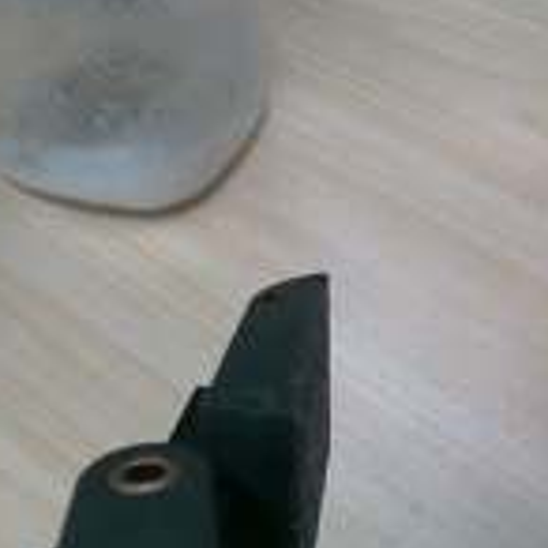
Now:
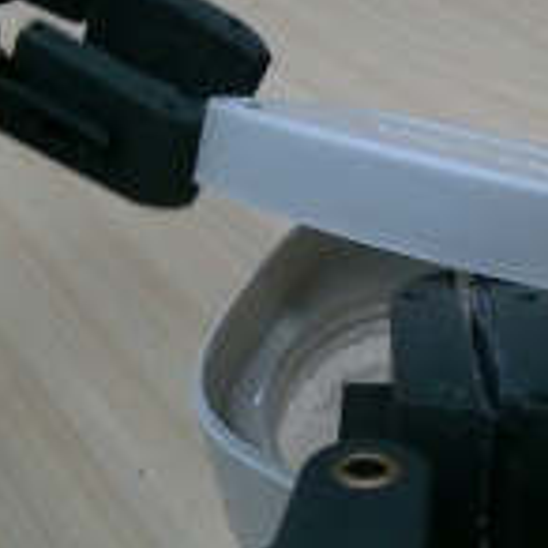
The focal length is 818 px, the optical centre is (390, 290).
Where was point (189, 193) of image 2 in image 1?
moved
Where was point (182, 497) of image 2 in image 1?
out of view
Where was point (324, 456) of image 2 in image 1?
on the gripper
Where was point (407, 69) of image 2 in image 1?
out of view
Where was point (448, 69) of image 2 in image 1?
out of view
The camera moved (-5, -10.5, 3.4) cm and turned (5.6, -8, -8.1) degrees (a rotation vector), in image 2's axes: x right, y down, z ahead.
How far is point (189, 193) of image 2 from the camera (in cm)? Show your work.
Match in image 1: it moved, so can't triangulate
Depth by eye ≈ 15.8 cm
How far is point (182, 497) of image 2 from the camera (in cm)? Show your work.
Match in image 1: out of view, so can't triangulate
Depth by eye ≈ 24.0 cm
